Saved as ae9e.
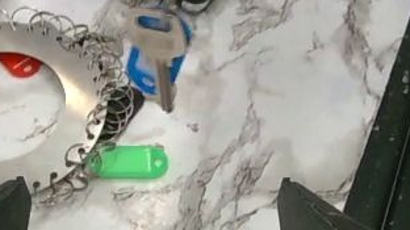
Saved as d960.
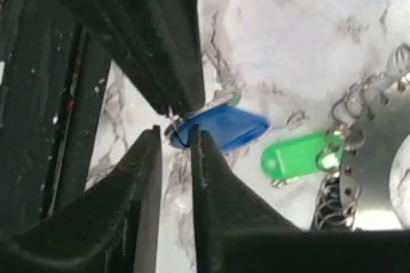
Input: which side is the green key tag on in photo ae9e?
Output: left
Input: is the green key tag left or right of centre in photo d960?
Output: right
